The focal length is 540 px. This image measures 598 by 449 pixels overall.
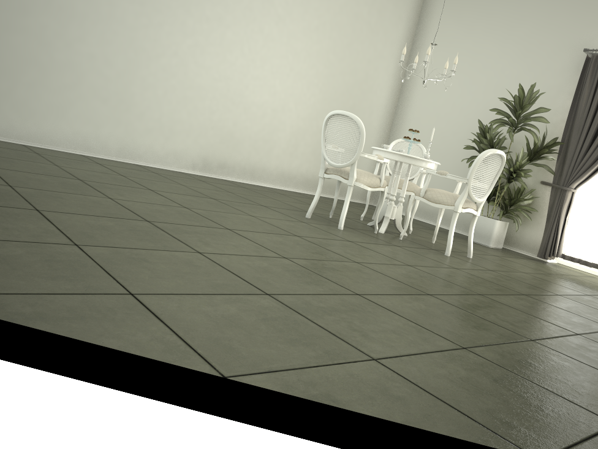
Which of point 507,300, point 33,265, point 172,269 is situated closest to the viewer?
point 33,265

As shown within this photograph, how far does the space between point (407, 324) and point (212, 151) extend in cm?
484

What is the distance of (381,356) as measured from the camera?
6.40 feet

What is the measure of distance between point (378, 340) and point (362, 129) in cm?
297

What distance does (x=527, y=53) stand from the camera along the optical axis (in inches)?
283

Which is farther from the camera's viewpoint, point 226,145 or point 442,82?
point 442,82

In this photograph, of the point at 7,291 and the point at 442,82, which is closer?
the point at 7,291

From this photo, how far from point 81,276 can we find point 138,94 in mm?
4454

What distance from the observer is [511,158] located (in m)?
6.56

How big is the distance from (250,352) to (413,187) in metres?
4.62

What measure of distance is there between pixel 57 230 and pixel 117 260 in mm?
449

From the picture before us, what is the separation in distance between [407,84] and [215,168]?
12.1 feet

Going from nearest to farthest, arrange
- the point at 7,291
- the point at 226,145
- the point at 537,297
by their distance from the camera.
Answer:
1. the point at 7,291
2. the point at 537,297
3. the point at 226,145

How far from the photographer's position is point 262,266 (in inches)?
111

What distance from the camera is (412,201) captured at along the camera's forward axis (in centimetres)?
526

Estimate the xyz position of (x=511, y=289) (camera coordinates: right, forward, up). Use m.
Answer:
(1.56, 4.04, -0.48)

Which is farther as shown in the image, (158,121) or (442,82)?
(442,82)

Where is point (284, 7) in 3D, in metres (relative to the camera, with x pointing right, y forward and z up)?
(-0.19, 6.89, 2.86)

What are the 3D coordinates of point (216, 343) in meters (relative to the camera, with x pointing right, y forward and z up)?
(-0.25, 1.69, -0.36)

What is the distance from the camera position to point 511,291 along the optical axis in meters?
3.96

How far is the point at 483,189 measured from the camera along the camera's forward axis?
5101mm

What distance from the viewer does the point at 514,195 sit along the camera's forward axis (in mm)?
6870

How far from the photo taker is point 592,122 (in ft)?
20.8
